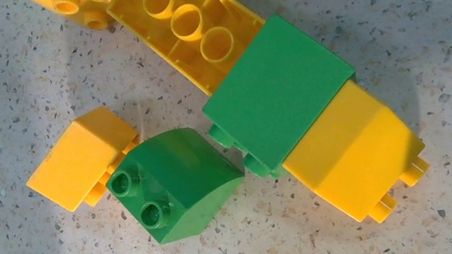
From where the picture was taken, the yellow block @ (353, 156) is about 10 centimeters away.
The green block @ (277, 99) sits 10 centimeters from the camera.
Width-wise, the curved green lego @ (172, 179) comes in at 4 centimeters.
